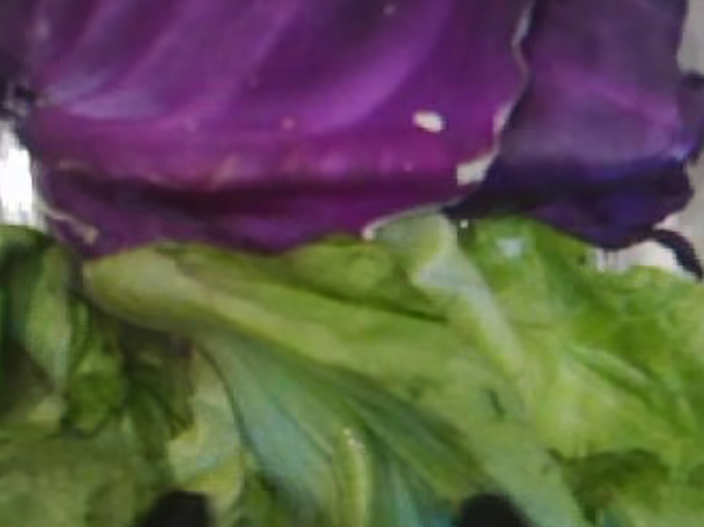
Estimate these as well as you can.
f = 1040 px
From where the camera sits, does the spot at [249, 219] lie nearer than the spot at [534, 296]? -> Yes.
How far away from the viewer does the spot at [579, 24] sit? -> 0.132m.
Between the spot at [579, 24] and the spot at [622, 290], how far is it? -> 0.037m.
